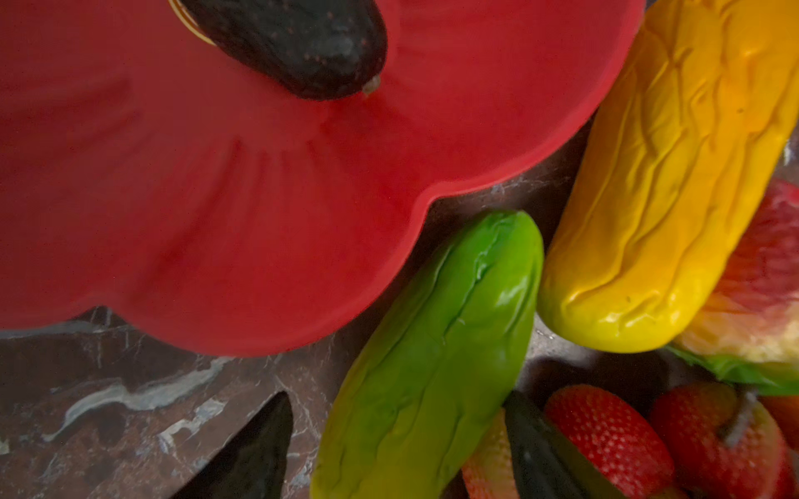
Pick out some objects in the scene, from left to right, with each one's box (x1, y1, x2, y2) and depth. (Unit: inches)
red flower-shaped bowl: [0, 0, 644, 356]; 4.0 in
dark avocado: [182, 0, 387, 100]; 3.1 in
red strawberry: [462, 409, 519, 499]; 3.9 in
yellow plastic vegetable: [538, 0, 799, 353]; 3.2 in
red strawberry: [545, 385, 674, 499]; 4.0 in

